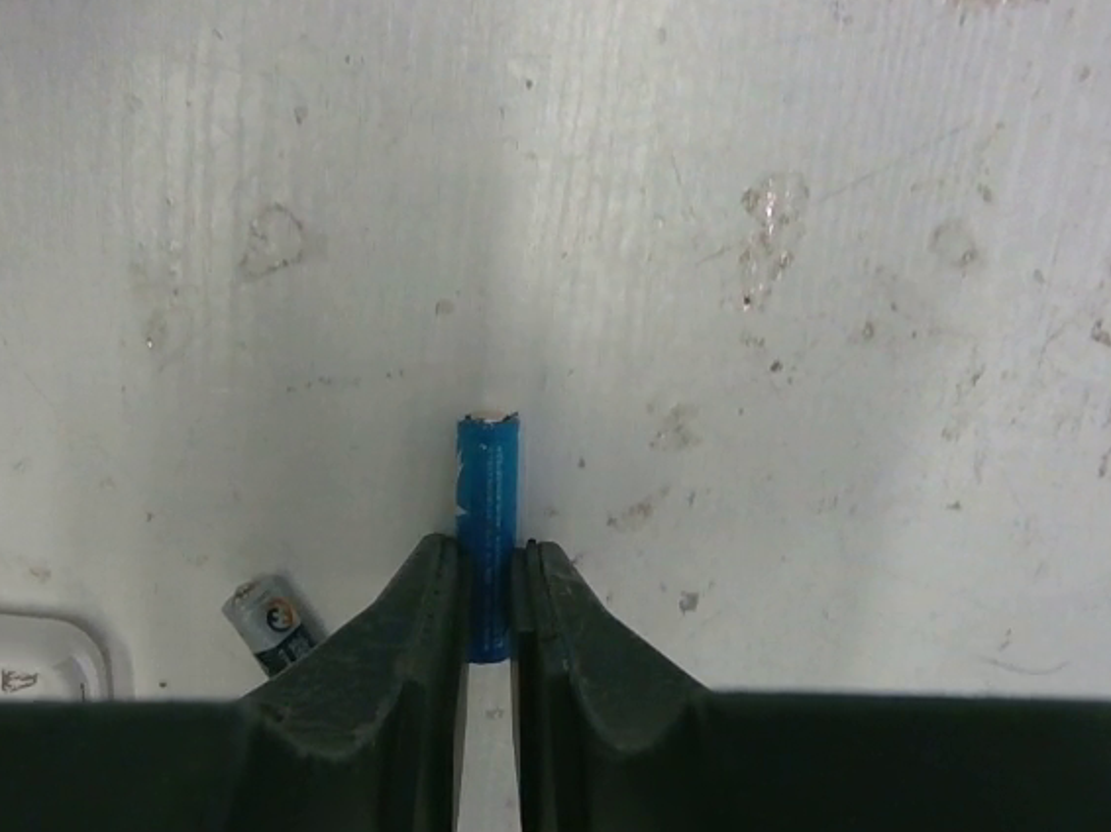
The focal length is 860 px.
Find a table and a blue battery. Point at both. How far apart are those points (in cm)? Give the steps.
Table: at (898, 220), depth ≈ 14.0 cm
Blue battery: at (489, 485), depth ≈ 13.6 cm
Offset in the image plane ≈ 8.0 cm
Depth offset = 14.0 - 13.6 = 0.4 cm
Total distance = √(offset in the image plane² + depth offset²) = √(8.0² + 0.4²) = 8.0 cm
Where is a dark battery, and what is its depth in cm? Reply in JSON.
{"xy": [271, 621], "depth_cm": 14.3}
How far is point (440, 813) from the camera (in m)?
0.113
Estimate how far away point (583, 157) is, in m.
0.135
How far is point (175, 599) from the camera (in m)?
0.150
